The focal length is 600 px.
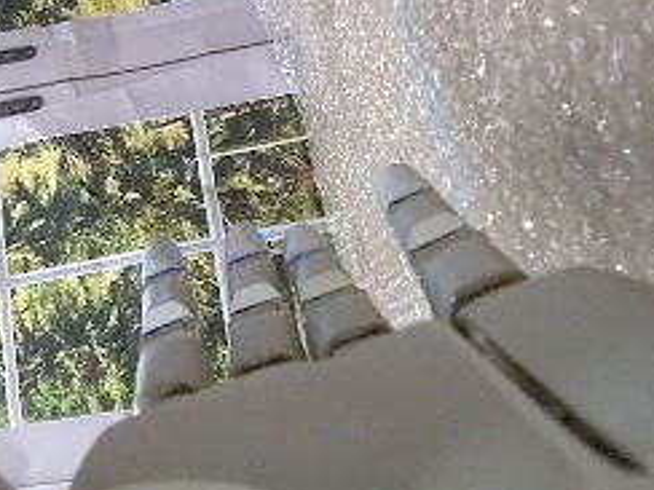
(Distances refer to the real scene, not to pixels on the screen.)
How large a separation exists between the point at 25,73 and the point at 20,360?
0.24m

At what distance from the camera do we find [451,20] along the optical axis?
0.24 m

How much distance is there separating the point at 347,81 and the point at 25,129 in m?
0.29

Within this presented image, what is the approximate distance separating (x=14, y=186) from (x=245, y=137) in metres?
0.21

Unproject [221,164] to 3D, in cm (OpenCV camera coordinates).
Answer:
(-9.4, -6.5, 52.4)

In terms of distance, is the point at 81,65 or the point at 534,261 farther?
the point at 81,65

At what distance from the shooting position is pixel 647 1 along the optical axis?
0.499 feet

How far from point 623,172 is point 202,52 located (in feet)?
1.39

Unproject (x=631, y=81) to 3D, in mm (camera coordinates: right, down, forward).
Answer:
(66, -35, 163)

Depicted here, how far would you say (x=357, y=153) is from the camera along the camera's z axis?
419mm

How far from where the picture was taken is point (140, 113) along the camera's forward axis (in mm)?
511

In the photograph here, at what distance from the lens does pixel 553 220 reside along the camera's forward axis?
0.695 ft

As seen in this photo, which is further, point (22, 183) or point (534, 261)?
point (22, 183)

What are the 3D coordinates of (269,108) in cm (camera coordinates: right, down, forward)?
(-5.3, -11.3, 53.9)

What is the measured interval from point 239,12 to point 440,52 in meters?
0.34

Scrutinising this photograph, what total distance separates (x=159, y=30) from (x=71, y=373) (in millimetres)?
297

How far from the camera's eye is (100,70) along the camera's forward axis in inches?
19.93

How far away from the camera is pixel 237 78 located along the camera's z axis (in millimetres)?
534

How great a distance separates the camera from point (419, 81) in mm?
278

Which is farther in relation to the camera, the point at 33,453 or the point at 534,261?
the point at 33,453

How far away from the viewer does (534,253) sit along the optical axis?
0.747 feet
